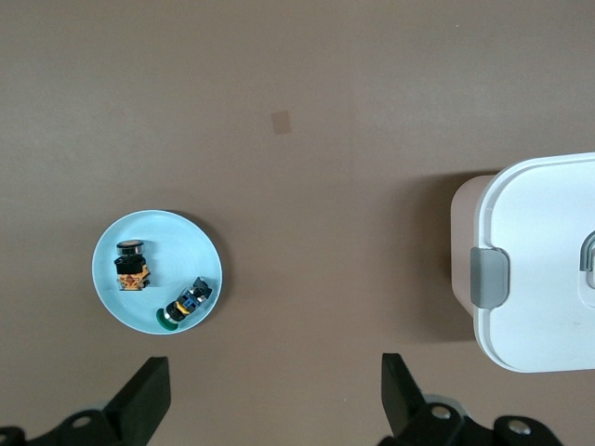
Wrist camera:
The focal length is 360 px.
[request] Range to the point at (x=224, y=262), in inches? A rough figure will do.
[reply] approx. 21 in
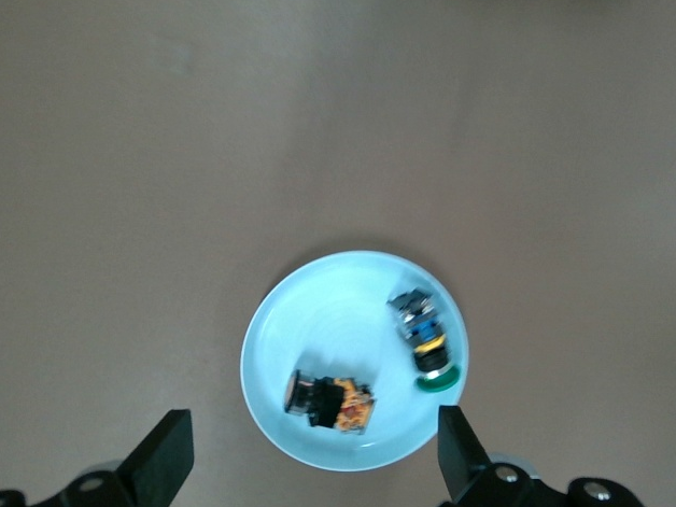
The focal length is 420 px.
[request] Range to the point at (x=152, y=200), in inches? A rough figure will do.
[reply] approx. 13 in
